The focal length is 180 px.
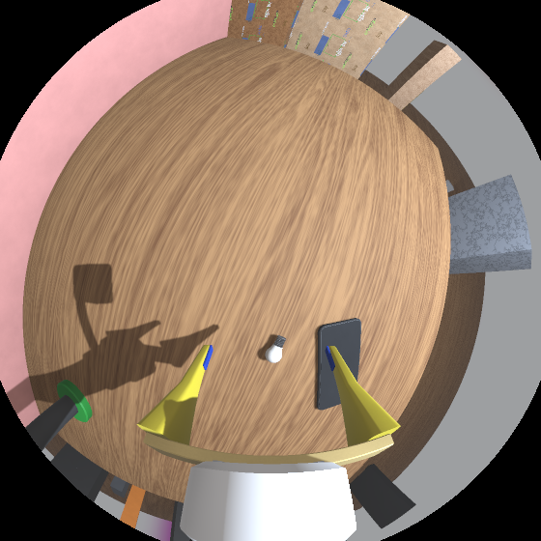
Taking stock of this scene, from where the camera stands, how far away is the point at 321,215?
0.240 m

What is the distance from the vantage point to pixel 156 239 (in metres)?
0.195

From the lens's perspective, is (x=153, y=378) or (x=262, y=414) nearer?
(x=153, y=378)

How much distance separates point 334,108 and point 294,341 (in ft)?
1.524

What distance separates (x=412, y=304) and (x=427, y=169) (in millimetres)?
411

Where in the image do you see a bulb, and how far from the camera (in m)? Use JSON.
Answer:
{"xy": [275, 350], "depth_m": 0.200}

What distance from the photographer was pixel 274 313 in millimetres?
220

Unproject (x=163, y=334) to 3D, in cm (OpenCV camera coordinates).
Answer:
(-13.3, 8.0, 19.0)

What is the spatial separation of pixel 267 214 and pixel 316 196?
0.080 meters

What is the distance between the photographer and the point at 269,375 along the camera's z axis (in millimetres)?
213

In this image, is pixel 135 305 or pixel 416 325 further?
pixel 416 325

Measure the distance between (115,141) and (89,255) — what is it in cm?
20.8

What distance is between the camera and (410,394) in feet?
0.897

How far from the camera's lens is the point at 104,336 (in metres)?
0.169

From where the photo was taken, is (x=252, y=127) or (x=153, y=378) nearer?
(x=153, y=378)

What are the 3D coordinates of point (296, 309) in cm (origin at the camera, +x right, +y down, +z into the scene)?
(3.2, 5.0, 22.5)

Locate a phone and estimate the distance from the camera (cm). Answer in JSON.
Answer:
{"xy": [350, 352], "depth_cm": 23.0}

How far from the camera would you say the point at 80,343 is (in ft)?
0.508

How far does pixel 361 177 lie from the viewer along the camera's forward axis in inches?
10.34
